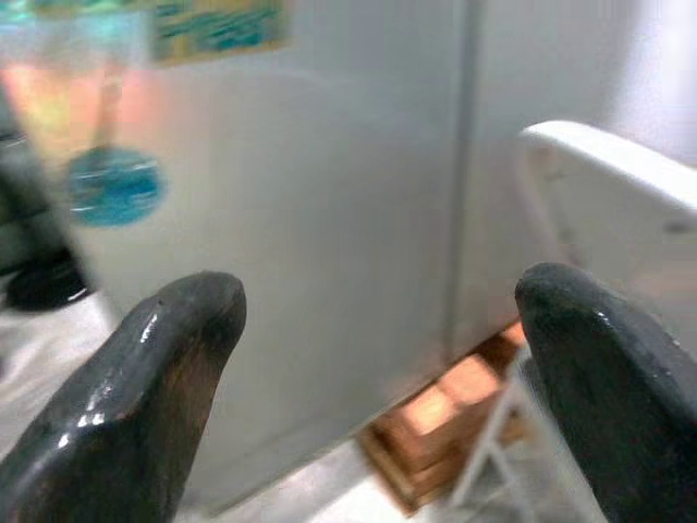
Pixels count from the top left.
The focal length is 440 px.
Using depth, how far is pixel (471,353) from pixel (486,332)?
5 cm
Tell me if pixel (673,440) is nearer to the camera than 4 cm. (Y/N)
N
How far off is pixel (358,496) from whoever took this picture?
84 cm
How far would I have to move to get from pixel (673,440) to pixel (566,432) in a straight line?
3 cm
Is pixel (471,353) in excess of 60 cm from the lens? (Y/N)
Y
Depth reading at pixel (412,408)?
79 cm
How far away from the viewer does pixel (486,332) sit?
84 cm
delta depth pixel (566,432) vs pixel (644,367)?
2 cm
